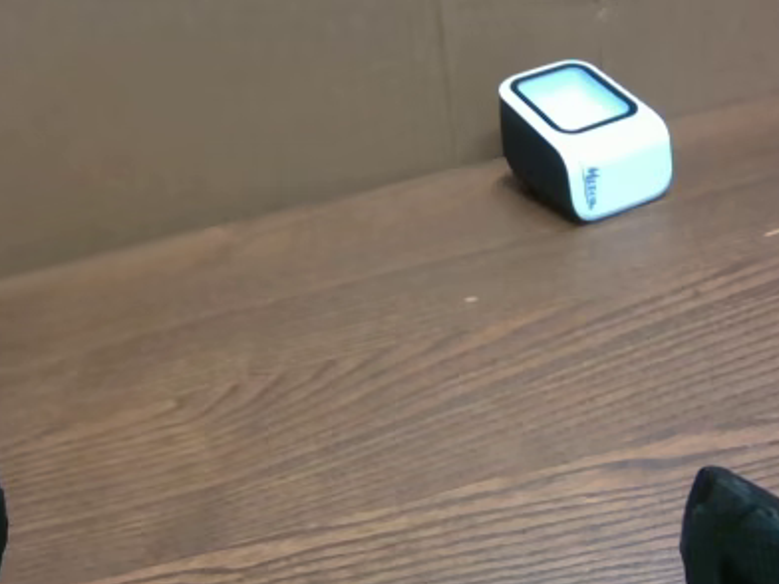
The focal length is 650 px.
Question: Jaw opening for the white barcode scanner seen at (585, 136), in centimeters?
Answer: 11.3 centimeters

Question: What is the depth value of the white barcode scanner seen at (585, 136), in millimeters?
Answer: 463 millimeters

